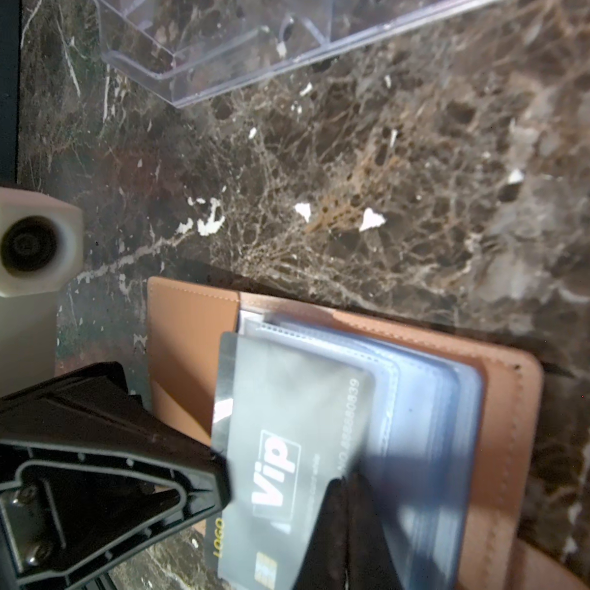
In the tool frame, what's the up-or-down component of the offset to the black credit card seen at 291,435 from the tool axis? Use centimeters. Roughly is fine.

up 1 centimeter

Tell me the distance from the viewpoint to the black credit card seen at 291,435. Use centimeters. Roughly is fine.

about 10 centimeters

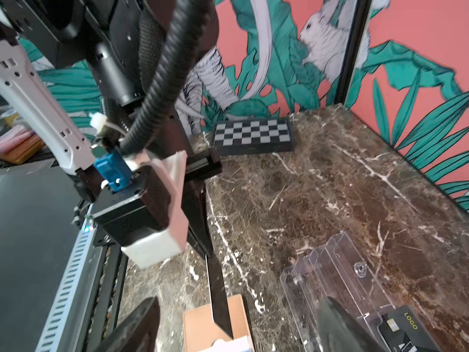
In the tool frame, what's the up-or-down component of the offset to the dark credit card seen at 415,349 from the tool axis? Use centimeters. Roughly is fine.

down 16 centimeters

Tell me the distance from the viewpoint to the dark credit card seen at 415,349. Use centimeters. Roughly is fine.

about 22 centimeters

